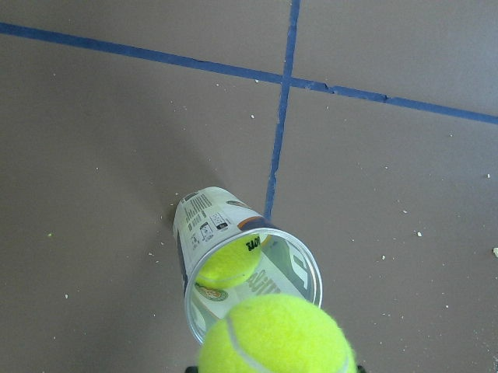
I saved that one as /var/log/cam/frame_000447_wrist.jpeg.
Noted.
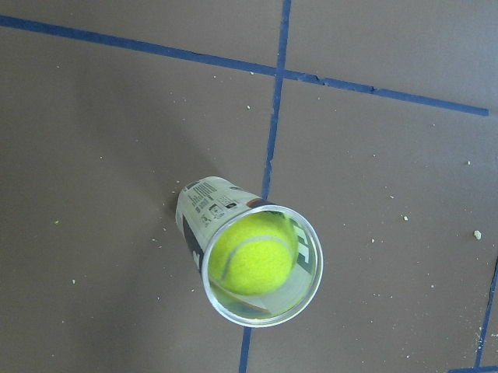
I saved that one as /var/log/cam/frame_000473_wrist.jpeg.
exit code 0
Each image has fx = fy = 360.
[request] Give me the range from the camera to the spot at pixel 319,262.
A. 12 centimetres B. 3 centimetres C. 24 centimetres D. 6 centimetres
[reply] C
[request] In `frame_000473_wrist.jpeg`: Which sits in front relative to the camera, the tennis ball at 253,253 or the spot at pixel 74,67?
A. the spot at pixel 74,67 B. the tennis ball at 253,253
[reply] B
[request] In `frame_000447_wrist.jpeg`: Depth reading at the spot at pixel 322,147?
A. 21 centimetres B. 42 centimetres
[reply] B
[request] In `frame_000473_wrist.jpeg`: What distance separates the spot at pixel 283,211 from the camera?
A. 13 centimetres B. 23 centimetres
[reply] B
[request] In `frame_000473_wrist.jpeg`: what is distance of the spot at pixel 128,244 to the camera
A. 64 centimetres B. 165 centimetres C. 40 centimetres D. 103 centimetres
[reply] C
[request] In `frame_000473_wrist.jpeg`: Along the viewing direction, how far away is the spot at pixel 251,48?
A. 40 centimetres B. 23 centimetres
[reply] A
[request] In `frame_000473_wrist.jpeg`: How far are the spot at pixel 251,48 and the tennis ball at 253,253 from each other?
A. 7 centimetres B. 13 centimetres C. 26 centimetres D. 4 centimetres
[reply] C
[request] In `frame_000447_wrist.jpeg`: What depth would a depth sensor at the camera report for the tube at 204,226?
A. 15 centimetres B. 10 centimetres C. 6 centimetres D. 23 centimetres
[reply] D
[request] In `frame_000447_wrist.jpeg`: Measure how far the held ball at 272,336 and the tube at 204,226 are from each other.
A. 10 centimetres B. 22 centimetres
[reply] A
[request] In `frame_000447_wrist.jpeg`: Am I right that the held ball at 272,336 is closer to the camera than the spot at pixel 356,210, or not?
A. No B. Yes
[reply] B
